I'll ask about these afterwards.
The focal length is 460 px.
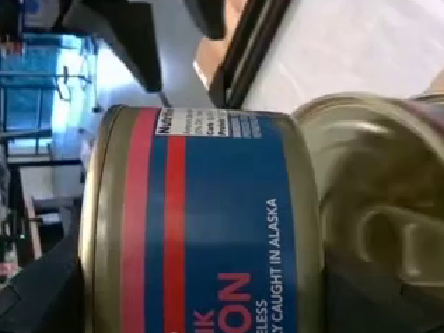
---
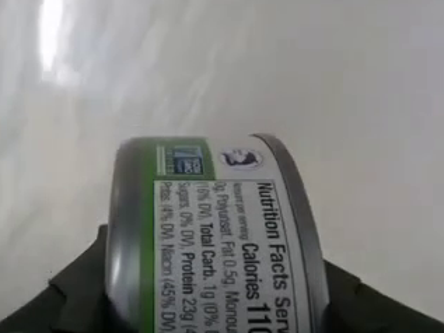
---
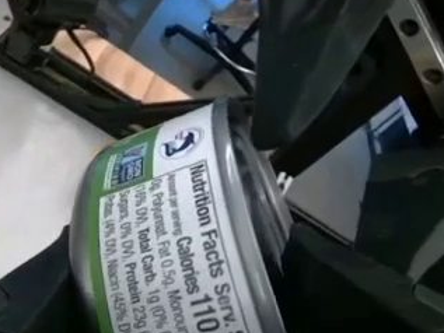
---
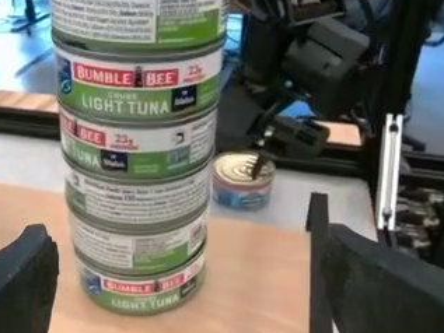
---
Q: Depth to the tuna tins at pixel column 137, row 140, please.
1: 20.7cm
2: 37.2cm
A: 1
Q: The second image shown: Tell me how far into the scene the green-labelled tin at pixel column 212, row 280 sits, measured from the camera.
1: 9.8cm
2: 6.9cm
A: 2
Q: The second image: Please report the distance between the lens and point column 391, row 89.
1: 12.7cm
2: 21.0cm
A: 2
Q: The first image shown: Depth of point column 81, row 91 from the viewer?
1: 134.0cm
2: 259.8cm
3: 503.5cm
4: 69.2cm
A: 3
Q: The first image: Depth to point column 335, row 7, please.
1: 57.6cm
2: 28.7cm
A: 1
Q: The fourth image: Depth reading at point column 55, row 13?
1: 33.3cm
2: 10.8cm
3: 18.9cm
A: 3
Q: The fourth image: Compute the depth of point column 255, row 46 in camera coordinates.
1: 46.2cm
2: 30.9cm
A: 1
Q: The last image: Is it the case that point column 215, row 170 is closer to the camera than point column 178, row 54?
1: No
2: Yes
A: 1
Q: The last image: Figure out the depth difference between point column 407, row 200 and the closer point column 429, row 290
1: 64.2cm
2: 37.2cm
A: 1
